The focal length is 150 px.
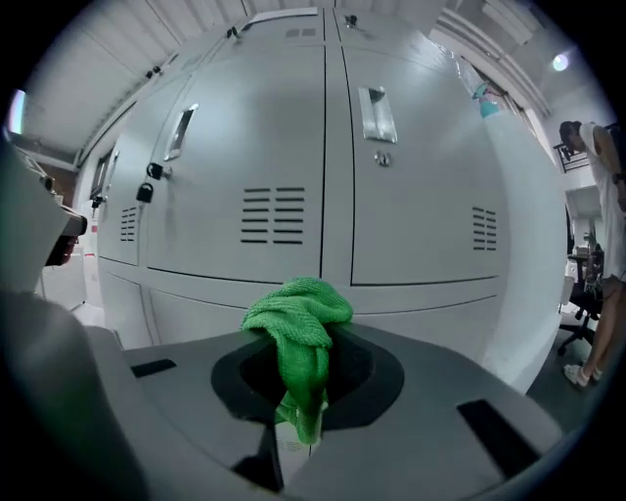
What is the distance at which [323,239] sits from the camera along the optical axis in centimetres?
14.5

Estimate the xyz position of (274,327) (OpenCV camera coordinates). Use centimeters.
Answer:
(-2.3, 4.5, 7.8)

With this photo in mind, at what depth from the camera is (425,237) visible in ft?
0.460

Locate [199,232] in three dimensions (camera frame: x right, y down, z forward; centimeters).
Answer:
(-13.7, -1.9, 15.0)

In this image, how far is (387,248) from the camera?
14.2 cm

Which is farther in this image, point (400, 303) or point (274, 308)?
point (400, 303)

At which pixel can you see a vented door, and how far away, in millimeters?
[245, 187], 147 millimeters

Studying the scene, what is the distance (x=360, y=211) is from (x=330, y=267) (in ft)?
0.210

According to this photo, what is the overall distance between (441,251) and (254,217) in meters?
0.213

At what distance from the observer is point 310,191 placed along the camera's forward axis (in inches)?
5.68

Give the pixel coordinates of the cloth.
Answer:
(298, 328)

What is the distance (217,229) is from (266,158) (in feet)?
0.318

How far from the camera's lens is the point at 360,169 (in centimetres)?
14.2

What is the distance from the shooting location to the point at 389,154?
14.0 centimetres

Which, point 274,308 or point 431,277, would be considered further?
point 431,277

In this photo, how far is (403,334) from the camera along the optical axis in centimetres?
14.3

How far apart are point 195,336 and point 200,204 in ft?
0.581

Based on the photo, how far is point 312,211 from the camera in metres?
0.145
